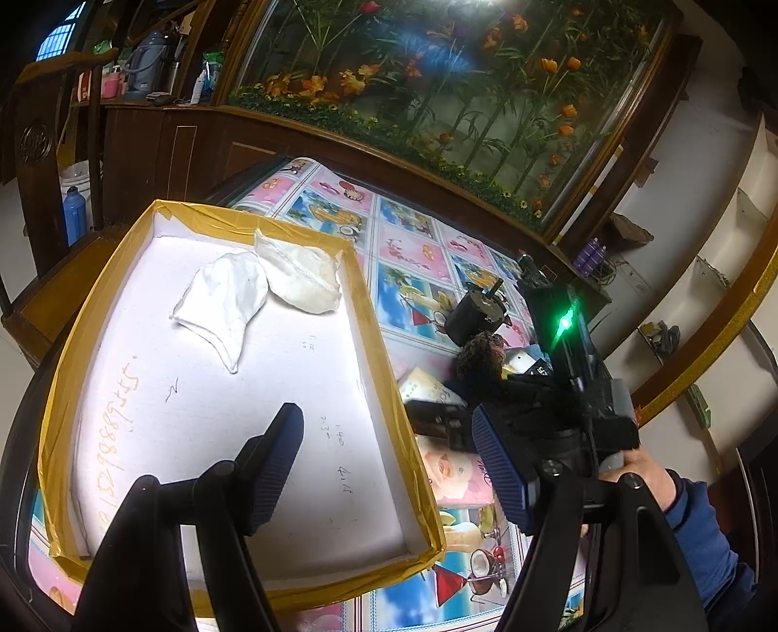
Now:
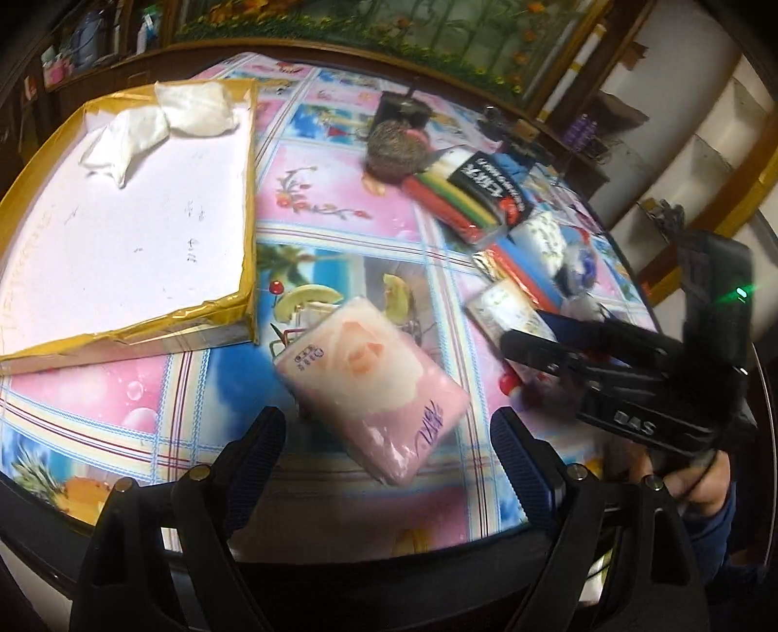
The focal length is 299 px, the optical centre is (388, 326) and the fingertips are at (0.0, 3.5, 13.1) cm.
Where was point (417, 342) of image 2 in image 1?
[498, 543]
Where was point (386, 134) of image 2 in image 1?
[479, 354]
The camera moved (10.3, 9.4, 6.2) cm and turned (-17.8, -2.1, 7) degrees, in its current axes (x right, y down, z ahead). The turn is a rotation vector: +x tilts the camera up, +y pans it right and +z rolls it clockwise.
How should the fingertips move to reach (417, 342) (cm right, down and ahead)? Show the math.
Same point in image 1: (498, 543)
Lens distortion: too large to triangulate
Depth by eye ≈ 17.2 cm
Right of the camera = (x - centre x) * depth / focal length = (417 - 388) * 17.2 / 299 = 1.7 cm
Down from the camera = (y - centre y) * depth / focal length = (342 - 326) * 17.2 / 299 = 0.9 cm
Offset = (right, down, depth) - fingertips = (1.7, 0.9, 17.2) - (0.0, 3.5, 13.1) = (1.7, -2.6, 4.1) cm
Would closing now pinch that exact spot? no
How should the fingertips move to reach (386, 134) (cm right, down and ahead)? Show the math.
Same point in image 1: (479, 354)
Lens distortion: too large to triangulate
Depth by eye ≈ 21.7 cm
Right of the camera ≈ -0.2 cm
Down from the camera ≈ -16.4 cm
Offset = (right, down, depth) - fingertips = (-0.2, -16.4, 21.7) - (0.0, 3.5, 13.1) = (-0.2, -19.9, 8.6) cm
Would closing now pinch that exact spot? no
